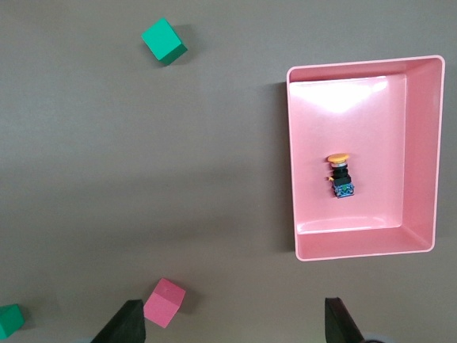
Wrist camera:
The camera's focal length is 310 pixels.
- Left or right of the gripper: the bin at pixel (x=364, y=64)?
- right
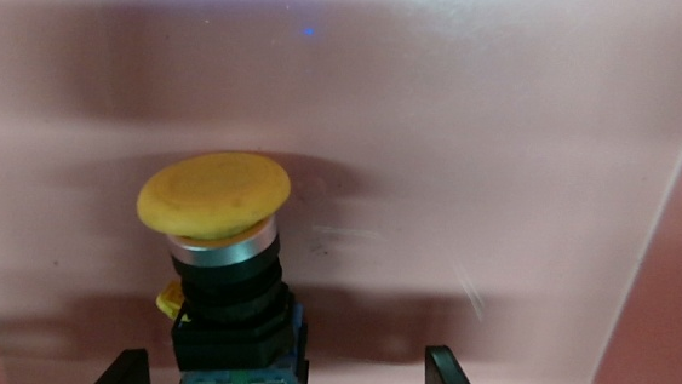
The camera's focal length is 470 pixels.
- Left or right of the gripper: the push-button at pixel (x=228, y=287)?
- left
